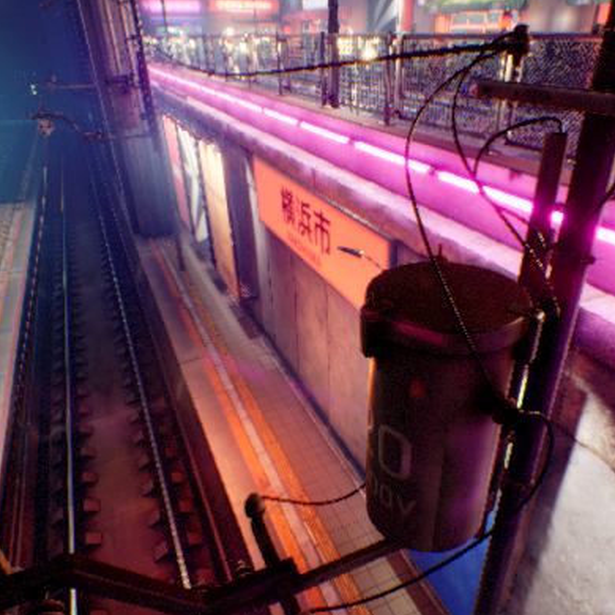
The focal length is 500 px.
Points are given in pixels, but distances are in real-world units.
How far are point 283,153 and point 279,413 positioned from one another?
249 inches

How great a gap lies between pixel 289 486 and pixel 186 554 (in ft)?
8.78

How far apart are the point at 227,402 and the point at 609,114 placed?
482 inches

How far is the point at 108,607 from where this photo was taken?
9787 mm

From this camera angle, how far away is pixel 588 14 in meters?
15.8

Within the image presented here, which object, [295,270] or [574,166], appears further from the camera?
[295,270]

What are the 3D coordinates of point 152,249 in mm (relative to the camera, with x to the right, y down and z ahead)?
(-7055, -2518, 24044)

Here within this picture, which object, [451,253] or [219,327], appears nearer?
[451,253]

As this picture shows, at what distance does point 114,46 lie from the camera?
21.6m

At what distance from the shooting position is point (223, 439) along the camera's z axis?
40.1 ft

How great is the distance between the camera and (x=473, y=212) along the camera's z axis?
6180 mm

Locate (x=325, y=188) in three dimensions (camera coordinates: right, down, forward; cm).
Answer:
(35, -203, 898)

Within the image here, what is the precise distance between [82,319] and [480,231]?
1842 cm

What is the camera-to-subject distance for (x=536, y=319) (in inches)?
91.4

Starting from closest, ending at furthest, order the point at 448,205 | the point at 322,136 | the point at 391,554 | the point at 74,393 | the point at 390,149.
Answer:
1. the point at 448,205
2. the point at 390,149
3. the point at 391,554
4. the point at 322,136
5. the point at 74,393

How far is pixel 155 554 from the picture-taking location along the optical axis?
35.4 ft

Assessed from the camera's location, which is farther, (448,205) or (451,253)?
(448,205)

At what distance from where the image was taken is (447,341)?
2.27 m

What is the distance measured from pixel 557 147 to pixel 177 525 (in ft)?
36.9

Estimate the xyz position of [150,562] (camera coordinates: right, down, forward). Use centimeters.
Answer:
(-334, 550, 1065)

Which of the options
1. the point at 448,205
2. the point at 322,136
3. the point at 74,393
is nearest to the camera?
the point at 448,205

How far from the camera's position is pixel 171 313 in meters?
18.3

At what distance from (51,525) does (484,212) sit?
1161 cm
